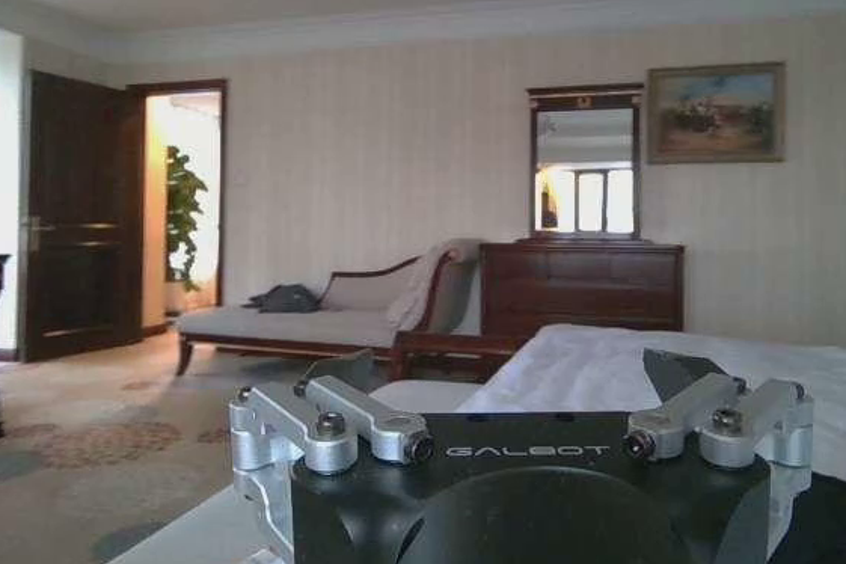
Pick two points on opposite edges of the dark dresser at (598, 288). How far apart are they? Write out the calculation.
Physical size ≈ 113.5 cm
Opposite edges: (481, 288), (682, 288)
Size in the image = 682 - 481 = 201 px
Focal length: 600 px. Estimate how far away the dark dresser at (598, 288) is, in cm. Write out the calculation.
Distance from the camera = focal length × physical size / size in the image = 600 × 113.5 / 201 = 338.8 cm
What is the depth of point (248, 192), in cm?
441.5
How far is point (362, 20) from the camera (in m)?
4.237
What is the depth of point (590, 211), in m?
3.823
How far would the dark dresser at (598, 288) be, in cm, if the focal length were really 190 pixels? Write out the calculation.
Distance from the camera = focal length × physical size / size in the image = 190 × 113.5 / 201 = 107.3 cm
